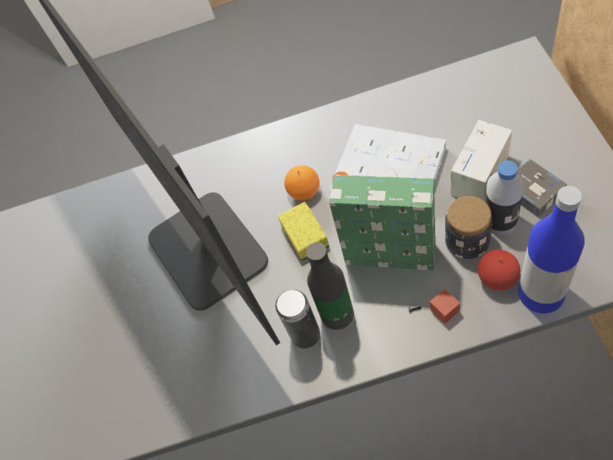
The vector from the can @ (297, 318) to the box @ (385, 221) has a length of 0.208 m.
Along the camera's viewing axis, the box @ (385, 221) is 1.077 m out.
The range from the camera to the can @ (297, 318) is 1.054 m.
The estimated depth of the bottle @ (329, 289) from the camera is 1.046 m.
